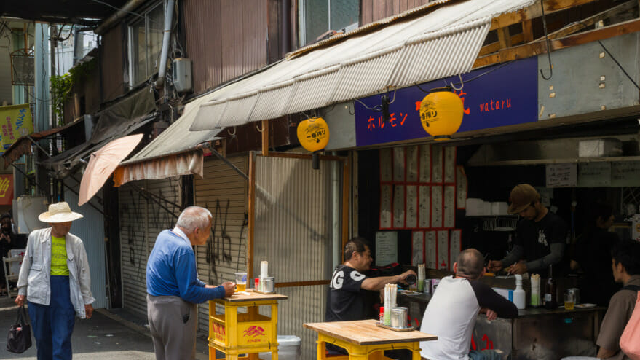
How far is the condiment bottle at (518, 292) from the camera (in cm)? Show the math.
Opposite edges: (519, 274), (519, 309)
True size ≈ 33.6 cm
Apparent size = 309 - 274 = 35 px
Focal length ≈ 690 px
Depth = focal length * true size / apparent size = 690 * 33.6 / 35 = 662.4 cm
